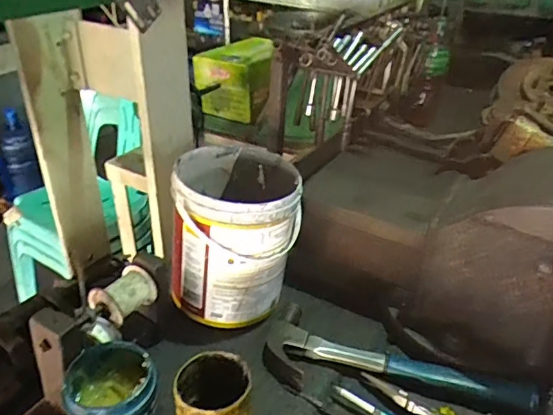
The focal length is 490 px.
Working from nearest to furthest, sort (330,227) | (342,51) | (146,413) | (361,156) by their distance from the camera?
(146,413) → (330,227) → (342,51) → (361,156)

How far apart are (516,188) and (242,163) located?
0.374 metres

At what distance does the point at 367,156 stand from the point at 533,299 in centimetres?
63.0

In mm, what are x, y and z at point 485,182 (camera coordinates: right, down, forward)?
(281, -34, 663)

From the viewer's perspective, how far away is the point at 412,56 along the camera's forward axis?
1.195 meters

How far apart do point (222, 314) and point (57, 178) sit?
561mm

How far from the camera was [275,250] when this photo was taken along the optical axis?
0.661 metres

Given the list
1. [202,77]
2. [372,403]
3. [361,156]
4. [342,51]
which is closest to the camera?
[372,403]

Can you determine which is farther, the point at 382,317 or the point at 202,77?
the point at 202,77

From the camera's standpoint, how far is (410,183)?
121.6 cm

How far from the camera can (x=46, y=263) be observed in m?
1.641

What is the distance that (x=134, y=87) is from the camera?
31.20 inches

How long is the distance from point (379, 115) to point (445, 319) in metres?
0.672

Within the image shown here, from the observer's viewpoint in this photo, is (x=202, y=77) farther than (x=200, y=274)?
Yes

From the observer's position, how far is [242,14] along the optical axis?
1834mm

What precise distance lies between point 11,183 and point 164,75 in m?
2.050

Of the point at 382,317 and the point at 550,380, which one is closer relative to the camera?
the point at 550,380

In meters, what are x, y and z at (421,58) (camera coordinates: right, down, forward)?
(0.369, -0.379, 1.250)

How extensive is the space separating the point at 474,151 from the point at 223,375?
2.796ft

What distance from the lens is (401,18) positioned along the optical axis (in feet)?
3.900

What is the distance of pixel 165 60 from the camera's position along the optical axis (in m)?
0.772

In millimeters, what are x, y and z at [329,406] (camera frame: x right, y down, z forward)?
(65, 245, 606)

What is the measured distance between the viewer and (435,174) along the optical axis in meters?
1.201
